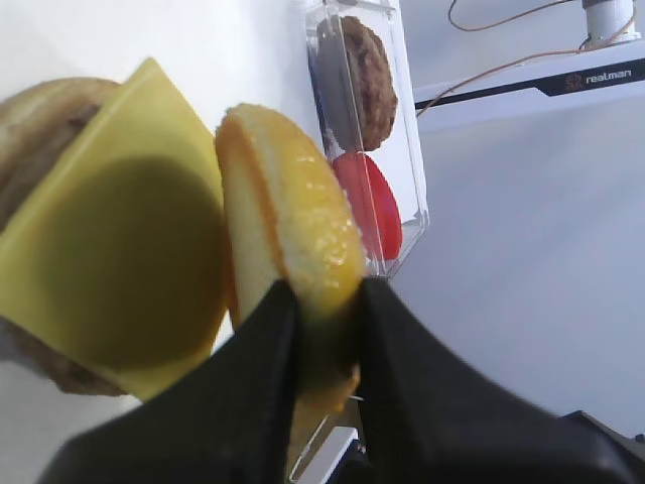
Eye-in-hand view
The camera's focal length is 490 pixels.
| distance pixel x=607, y=159 to pixel x=589, y=272 (m) | 0.38 |
| Euclidean pixel x=530, y=42–pixel x=601, y=225 (m) | 0.62 |
| farther item, pixel x=504, y=332 vs pixel x=607, y=159 | pixel x=504, y=332 |
